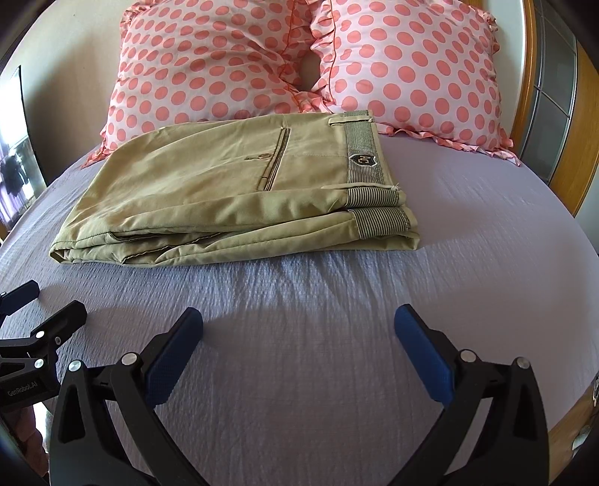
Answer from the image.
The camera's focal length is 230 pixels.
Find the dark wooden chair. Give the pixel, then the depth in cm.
can't see any dark wooden chair
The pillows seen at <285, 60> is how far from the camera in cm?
36.7 centimeters
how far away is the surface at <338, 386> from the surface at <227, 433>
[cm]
5.2 centimeters
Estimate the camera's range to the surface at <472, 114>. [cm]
26.7 centimeters
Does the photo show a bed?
yes
